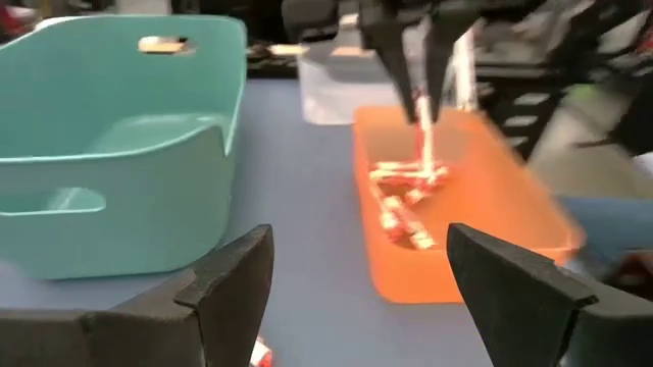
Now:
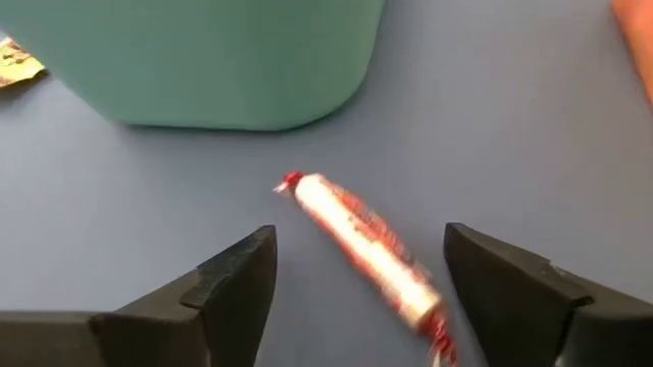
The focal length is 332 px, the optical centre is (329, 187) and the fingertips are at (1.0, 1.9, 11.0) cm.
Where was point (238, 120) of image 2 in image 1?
[133, 266]
